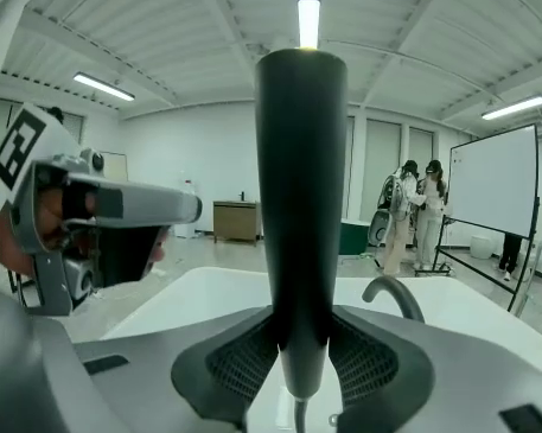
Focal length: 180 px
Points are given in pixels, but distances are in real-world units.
<question>Quick check: how far is point [176, 158] from point [423, 242]?</question>
<answer>6.06 metres</answer>
<question>Assess if point [139, 135] is at a larger distance from the camera than point [367, 255]. True or false?</question>
<answer>true</answer>
<question>how far away is point [410, 267] from the camera in this shot</question>
<answer>2.60 metres</answer>
<question>Is point [183, 121] or point [423, 242] the nearer one?</question>
<answer>point [423, 242]</answer>
